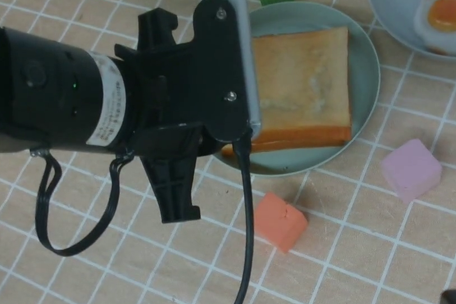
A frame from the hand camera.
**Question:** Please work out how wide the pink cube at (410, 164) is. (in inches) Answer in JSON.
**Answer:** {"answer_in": 1.6}

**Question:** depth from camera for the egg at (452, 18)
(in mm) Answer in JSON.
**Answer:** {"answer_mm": 488}

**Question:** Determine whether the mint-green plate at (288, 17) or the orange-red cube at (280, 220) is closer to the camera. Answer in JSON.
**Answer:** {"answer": "orange-red cube"}

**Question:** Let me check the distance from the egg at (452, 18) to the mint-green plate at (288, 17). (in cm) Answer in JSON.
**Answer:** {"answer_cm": 16.2}

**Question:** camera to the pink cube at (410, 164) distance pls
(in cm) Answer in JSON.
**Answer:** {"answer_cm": 42.3}

